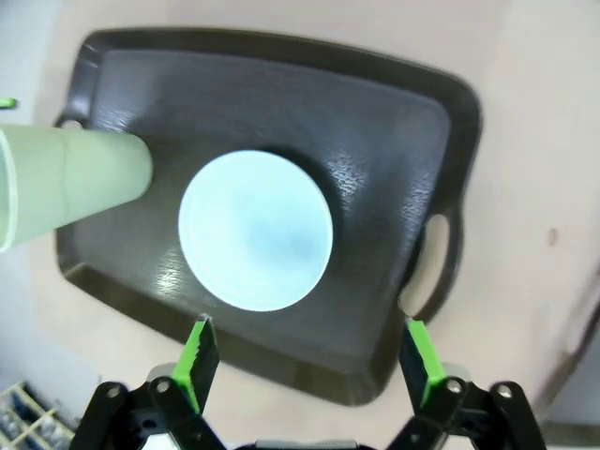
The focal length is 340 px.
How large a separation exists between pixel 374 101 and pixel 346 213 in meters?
0.089

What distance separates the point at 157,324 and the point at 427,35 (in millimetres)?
361

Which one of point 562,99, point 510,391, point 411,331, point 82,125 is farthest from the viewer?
point 82,125

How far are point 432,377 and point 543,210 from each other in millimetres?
198

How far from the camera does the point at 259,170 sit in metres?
0.263

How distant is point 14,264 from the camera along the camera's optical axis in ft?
1.591

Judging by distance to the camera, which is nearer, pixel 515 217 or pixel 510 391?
pixel 510 391

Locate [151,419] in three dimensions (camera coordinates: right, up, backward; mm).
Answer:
(-40, -53, -82)

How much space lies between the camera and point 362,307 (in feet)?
0.918

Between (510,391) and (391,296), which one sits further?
(391,296)

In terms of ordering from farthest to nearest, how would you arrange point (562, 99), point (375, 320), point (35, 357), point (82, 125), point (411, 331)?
point (35, 357) > point (82, 125) > point (375, 320) > point (562, 99) > point (411, 331)

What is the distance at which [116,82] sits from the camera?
1.029 ft

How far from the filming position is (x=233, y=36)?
0.793ft

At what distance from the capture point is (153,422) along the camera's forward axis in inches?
3.30

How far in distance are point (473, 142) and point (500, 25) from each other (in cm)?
9.8

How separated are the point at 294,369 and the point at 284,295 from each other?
3.21 inches

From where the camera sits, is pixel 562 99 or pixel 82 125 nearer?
pixel 562 99

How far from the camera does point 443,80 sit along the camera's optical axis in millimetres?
209

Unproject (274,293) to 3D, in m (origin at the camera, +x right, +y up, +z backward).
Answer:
(-0.015, -0.048, -0.278)

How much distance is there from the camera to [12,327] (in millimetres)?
2118

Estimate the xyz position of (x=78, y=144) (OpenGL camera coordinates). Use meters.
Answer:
(-0.163, 0.069, -0.218)

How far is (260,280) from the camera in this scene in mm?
283

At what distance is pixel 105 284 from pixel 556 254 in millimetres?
460
